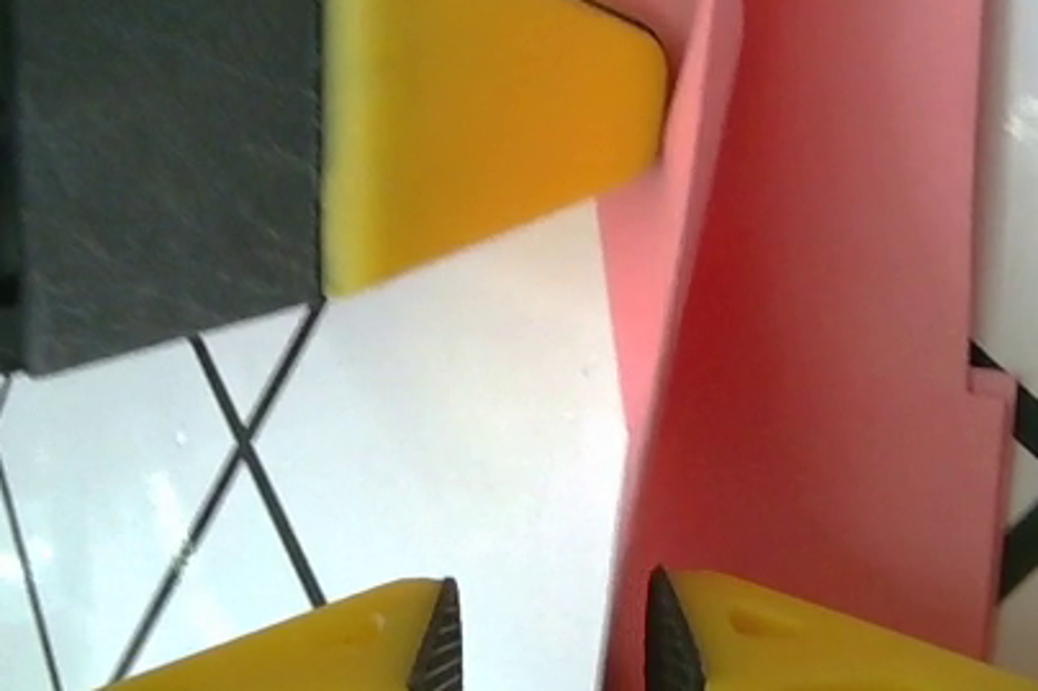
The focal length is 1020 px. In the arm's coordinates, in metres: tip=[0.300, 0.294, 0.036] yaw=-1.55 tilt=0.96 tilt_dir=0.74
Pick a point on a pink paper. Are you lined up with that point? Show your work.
Pink paper: pixel (818, 430)
Going straight down, the gripper lands at: (716, 599)
Error right in the picture: about 0.014 m
Error up in the picture: about 0.018 m
Picture right, in the arm's axes = (cos(yaw), sin(yaw)) = (cos(-1.55), sin(-1.55)) = (0.021, -1.000)
Picture up, in the arm's axes = (-sin(yaw), cos(yaw)) = (1.000, 0.021)
Move = error right * picture right + error up * picture up = 0.014 * (0.021, -1.000) + 0.018 * (1.000, 0.021) = (0.018, -0.014) m
Goal = tip + move = (0.300, 0.294) + (0.018, -0.014) = (0.318, 0.280) m
Distance to move = sqrt(0.018^2 + (-0.014)^2) = 0.023 m
Lined up (within 0.02 m)? 0.023 >= 0.02, so no
